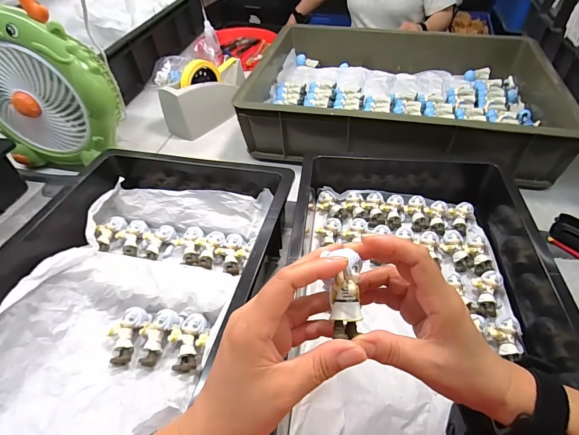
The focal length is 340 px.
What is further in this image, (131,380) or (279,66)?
(279,66)

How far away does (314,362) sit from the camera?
0.20 metres

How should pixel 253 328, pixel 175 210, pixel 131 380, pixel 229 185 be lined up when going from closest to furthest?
pixel 253 328
pixel 131 380
pixel 175 210
pixel 229 185

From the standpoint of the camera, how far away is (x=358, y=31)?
0.78 meters

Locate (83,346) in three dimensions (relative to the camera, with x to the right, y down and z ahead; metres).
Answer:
(-0.228, 0.145, 0.410)

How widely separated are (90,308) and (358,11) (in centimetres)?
109.1

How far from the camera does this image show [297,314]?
241 mm

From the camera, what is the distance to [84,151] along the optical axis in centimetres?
59.6

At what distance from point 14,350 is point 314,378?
36.6 centimetres

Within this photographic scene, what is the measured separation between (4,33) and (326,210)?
494mm

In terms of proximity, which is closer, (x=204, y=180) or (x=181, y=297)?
(x=181, y=297)

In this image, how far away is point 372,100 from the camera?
2.219 ft

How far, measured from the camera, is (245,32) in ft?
3.29

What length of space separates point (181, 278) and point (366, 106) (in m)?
0.47

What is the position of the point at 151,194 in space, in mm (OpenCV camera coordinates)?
(-199, -33, 522)

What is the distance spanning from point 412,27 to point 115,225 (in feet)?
2.90

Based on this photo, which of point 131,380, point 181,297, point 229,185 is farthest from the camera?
point 229,185

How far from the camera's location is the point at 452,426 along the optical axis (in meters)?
0.27

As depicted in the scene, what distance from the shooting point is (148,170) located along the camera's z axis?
1.992 ft

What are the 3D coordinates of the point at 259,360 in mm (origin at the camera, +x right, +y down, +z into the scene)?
(-16, 81, 195)

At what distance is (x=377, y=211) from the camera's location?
0.51 meters

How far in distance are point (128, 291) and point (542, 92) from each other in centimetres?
77.2

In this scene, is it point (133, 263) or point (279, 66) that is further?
point (279, 66)
